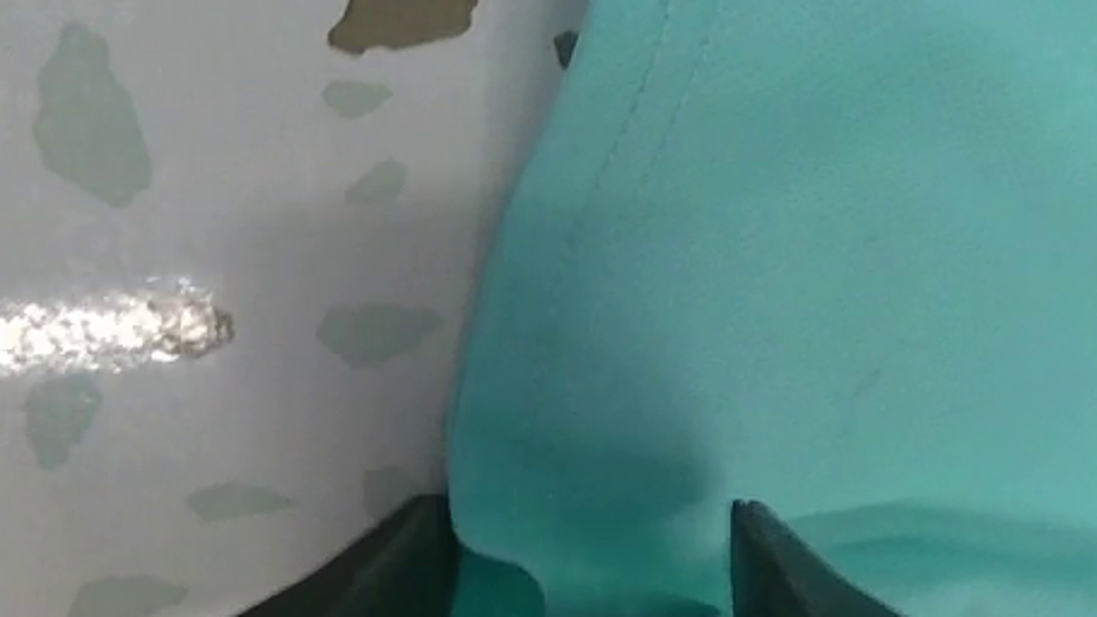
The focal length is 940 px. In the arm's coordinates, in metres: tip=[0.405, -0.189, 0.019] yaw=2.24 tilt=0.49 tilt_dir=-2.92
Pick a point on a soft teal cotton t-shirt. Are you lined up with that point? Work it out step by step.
Soft teal cotton t-shirt: pixel (948, 222)
Spot straight below the gripper: (582, 500)
Gap right in the picture ≈ 0.060 m
Gap up in the picture ≈ 0.043 m
Picture right, in the arm's axes = (cos(yaw), sin(yaw)) = (cos(2.24), sin(2.24)) = (-0.620, 0.784)
Picture up, in the arm's axes = (-sin(yaw), cos(yaw)) = (-0.784, -0.620)
Move = gap right × picture right + gap up × picture up = 0.060 × (-0.620, 0.784) + 0.043 × (-0.784, -0.620) = (-0.071, 0.020) m
Target = tip + move = (0.405, -0.189) + (-0.071, 0.020) = (0.334, -0.169) m
Distance to move = √((-0.071)² + 0.020²) = 0.074 m
Lined up (within 0.02 m)? 0.074 ≥ 0.02, so no
